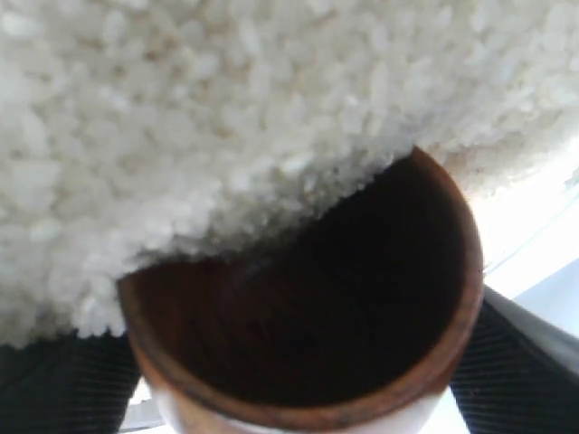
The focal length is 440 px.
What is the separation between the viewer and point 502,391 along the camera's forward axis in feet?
0.28

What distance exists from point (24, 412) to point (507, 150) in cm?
12.3

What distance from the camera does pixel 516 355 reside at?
0.08 metres

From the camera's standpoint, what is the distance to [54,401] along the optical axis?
75 mm

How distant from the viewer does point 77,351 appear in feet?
0.27

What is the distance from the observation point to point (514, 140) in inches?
4.70

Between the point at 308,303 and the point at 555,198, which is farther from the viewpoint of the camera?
the point at 555,198

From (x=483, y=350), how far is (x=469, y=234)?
2.5 centimetres

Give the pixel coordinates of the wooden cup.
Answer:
(308, 334)

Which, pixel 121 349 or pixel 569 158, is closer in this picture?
pixel 121 349

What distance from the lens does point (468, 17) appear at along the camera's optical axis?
0.07 meters

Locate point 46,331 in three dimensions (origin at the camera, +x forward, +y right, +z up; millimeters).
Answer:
(80, -43, -24)

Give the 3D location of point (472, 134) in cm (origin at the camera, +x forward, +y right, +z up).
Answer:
(10.4, 4.3, 1.5)

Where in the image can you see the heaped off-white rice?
[226,117]

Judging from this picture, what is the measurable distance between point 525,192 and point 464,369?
81 mm

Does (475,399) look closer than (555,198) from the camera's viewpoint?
Yes

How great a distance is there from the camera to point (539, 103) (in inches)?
4.23

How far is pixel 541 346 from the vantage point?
77mm
